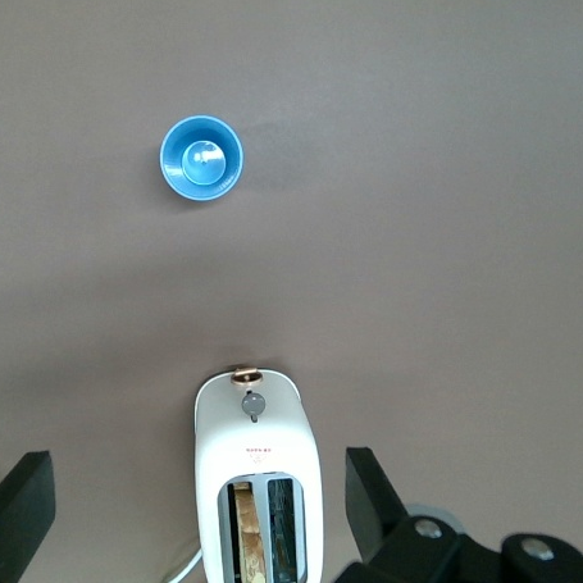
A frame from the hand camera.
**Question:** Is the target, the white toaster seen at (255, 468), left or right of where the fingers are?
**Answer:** right

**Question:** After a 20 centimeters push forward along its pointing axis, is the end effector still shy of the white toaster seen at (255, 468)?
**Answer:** yep

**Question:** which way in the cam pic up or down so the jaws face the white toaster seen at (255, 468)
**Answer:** down

